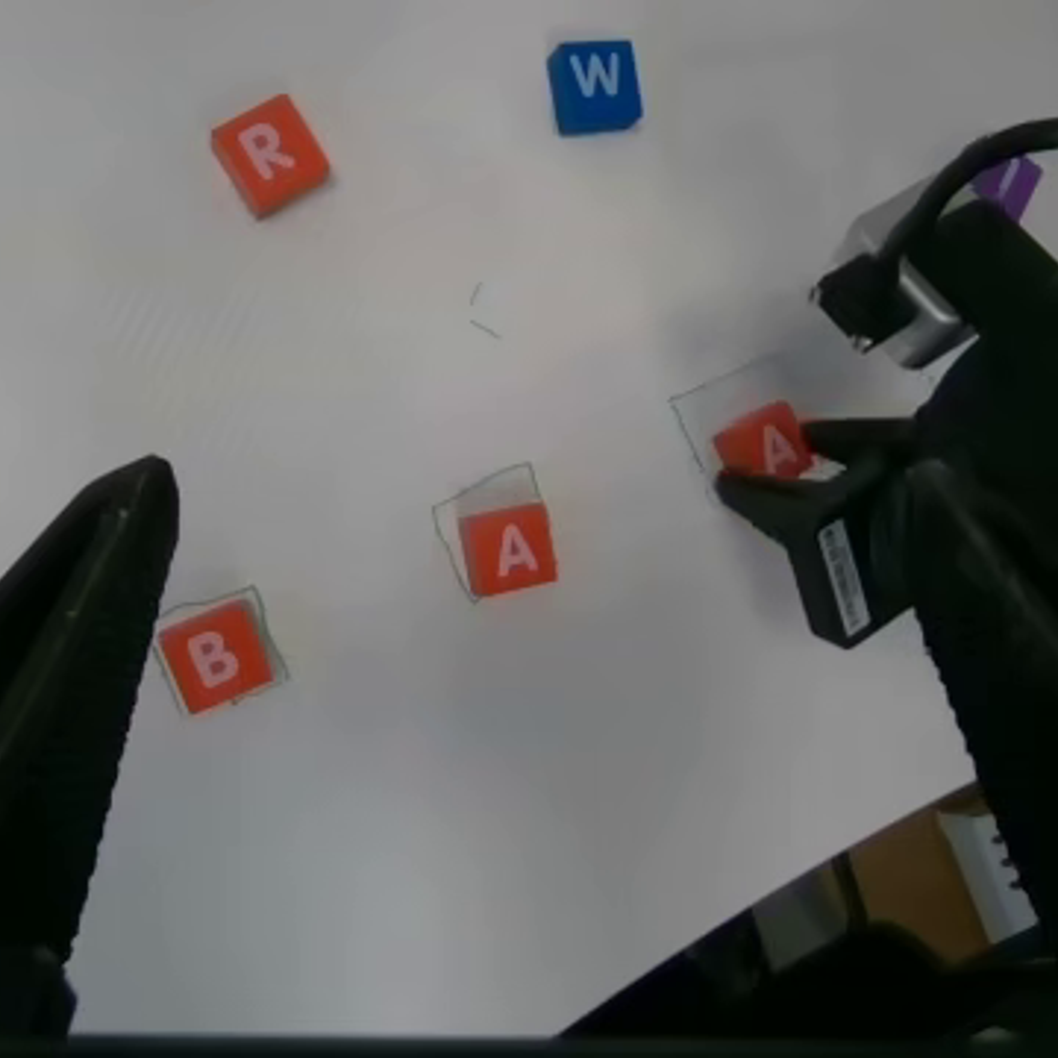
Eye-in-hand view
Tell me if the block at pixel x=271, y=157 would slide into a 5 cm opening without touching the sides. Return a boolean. true
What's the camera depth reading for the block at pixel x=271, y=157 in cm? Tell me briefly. About 32.0 cm from the camera.
